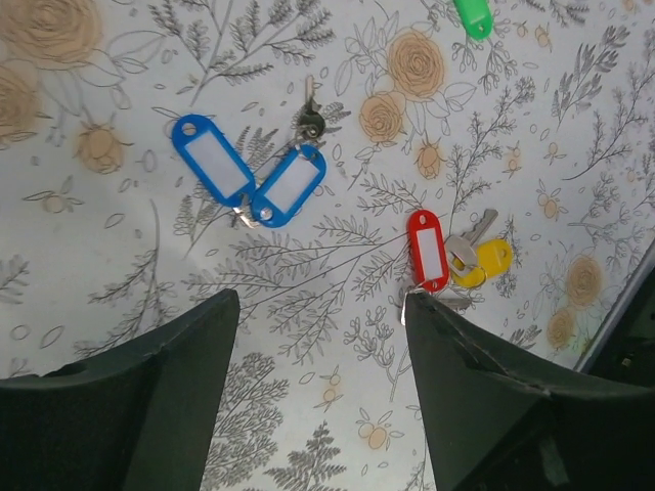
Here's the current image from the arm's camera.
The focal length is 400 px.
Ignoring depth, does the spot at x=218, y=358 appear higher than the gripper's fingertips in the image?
No.
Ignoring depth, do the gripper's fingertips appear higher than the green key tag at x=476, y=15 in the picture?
No.
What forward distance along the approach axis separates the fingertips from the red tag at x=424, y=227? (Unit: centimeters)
7.9 cm forward.
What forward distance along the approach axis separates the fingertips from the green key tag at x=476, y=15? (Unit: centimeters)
18.7 cm forward.
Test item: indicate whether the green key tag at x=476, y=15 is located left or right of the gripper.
I'd say right.
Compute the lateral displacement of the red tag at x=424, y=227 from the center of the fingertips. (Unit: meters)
About 0.060 m right.
